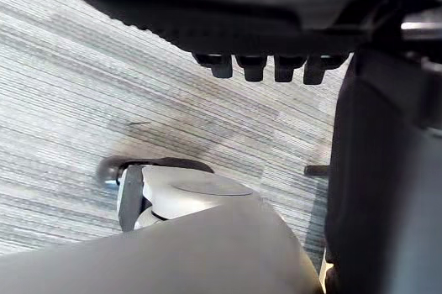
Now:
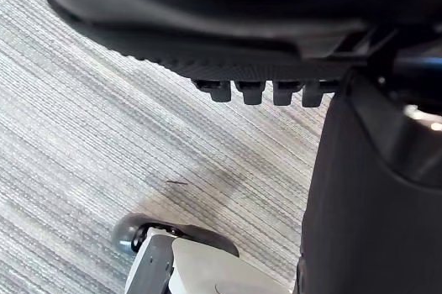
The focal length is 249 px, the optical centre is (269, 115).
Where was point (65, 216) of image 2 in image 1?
[45, 174]
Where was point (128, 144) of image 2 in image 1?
[77, 97]
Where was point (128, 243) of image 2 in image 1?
[113, 181]
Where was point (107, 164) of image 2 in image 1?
[63, 120]
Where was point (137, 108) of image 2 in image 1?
[71, 59]
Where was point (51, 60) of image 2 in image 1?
out of view
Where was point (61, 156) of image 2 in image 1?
[14, 123]
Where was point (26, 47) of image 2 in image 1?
out of view
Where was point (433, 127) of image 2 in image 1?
moved
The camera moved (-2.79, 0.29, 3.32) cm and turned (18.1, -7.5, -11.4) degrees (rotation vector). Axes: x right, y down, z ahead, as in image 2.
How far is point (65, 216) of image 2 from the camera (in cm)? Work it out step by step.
Same point in image 1: (45, 174)
Lens distortion: small
Corrected for the turn = (45, 174) rotated by (-18.1, 7.5, 11.4) degrees = (66, 210)
Shift in y = 210 − 216 = -6 px, too small to triangulate
Depth ≈ 36.7 cm
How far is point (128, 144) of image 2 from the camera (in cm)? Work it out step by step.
Same point in image 1: (77, 97)
Lens distortion: small
Corrected for the turn = (77, 97) rotated by (-18.1, 7.5, 11.4) degrees = (123, 142)
Shift in x = 123 − 128 = -5 px, too small to triangulate
Depth ≈ 41.0 cm
